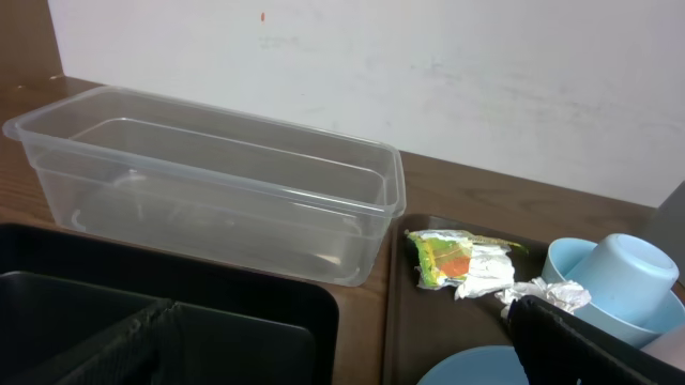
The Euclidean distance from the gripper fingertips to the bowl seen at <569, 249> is 36.4 centimeters.
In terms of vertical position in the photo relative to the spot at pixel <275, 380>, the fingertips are further up.
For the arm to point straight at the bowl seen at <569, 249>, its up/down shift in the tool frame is 14.3 centimeters down.
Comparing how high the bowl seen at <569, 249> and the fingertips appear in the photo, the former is higher.
